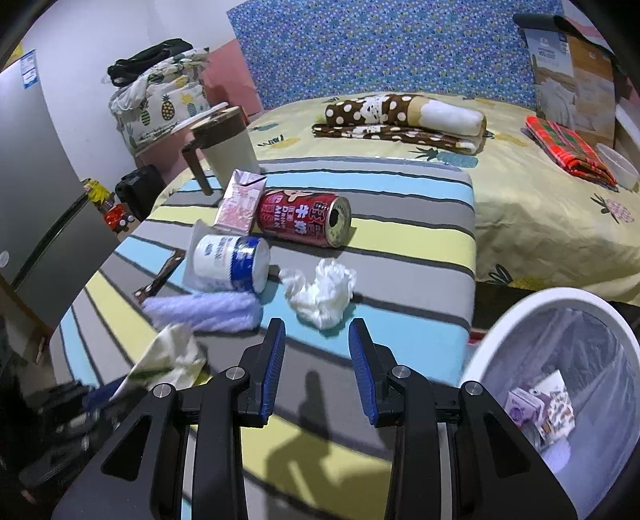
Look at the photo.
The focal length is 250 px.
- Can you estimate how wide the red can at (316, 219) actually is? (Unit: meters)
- Best guess: 0.048 m.
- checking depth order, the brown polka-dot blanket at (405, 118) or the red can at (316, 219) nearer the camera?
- That would be the red can.
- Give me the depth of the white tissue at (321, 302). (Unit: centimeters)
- Close to 16.1 cm.
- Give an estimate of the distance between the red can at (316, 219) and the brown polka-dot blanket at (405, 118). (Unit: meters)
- Around 0.527 m.
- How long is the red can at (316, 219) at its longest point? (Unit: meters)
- 0.094 m or so.
